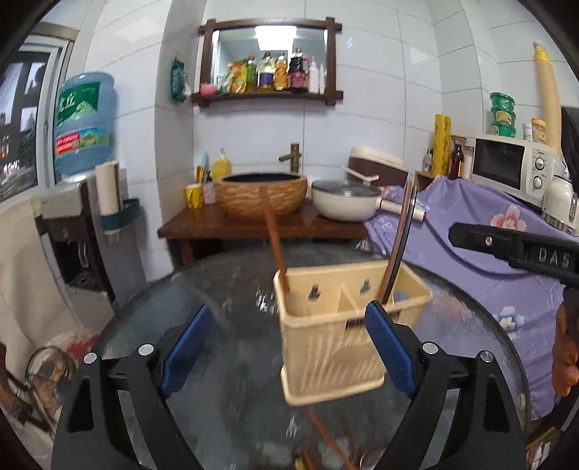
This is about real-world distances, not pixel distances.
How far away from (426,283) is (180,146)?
1100mm

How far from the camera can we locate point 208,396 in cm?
22.0

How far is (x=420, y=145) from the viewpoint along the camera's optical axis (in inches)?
42.57

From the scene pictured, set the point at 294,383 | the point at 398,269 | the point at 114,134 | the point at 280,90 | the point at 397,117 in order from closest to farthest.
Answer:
the point at 294,383 < the point at 398,269 < the point at 114,134 < the point at 280,90 < the point at 397,117

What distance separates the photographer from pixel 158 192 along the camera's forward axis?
0.75 m

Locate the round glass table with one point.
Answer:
(217, 289)

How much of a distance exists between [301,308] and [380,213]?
69.3 centimetres

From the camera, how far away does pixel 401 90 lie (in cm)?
94.1

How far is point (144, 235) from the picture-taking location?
0.81 m

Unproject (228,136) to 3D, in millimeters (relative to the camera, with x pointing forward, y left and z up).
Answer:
(1036, 319, 560)

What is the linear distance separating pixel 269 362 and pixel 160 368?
0.818ft

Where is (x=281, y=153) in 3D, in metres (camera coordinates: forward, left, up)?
(1.092, 0.041, 0.467)

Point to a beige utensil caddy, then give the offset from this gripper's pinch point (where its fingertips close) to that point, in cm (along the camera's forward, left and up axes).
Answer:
(337, 347), offset (4.4, -4.2, -5.6)

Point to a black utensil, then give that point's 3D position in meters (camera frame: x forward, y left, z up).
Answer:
(404, 231), at (0.224, -0.128, 0.012)

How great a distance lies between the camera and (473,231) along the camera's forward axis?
4.48 inches

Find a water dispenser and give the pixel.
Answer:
(81, 224)

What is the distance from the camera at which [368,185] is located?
840mm

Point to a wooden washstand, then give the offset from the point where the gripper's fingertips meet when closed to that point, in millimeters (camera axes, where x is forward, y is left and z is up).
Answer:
(253,224), offset (657, 126, 101)

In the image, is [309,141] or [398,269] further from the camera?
[309,141]

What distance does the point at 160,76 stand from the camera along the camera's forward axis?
1.881 ft

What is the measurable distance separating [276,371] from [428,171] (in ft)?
4.30

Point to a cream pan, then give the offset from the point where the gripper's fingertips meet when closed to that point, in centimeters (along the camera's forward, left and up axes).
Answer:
[344,206], offset (63.1, -19.5, 16.4)
